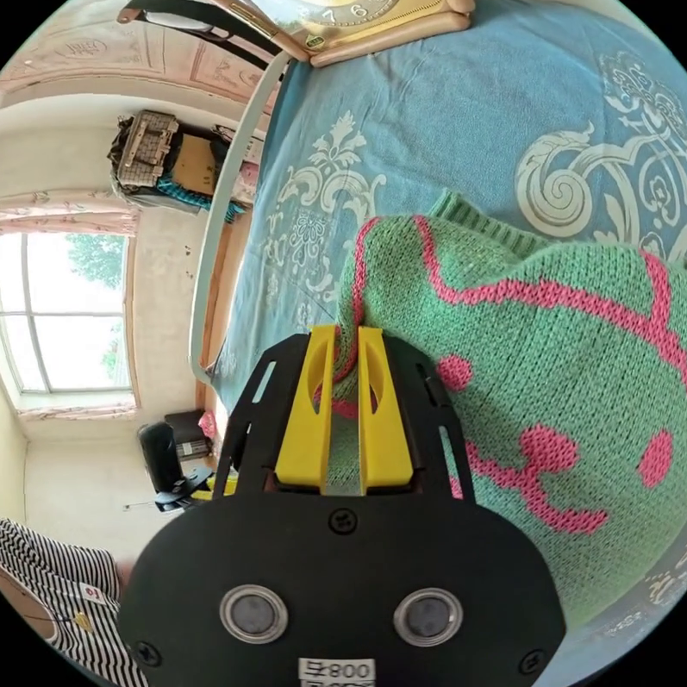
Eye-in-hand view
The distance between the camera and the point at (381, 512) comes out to 0.048m.
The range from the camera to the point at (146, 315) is 2.725m.
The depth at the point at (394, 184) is 0.298m.
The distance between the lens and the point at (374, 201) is 0.324m.
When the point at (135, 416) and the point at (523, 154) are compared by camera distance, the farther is the point at (135, 416).
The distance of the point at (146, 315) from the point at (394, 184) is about 3.744m.
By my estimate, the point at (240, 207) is 2.120m from the camera.
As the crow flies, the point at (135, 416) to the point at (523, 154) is 5.188m.
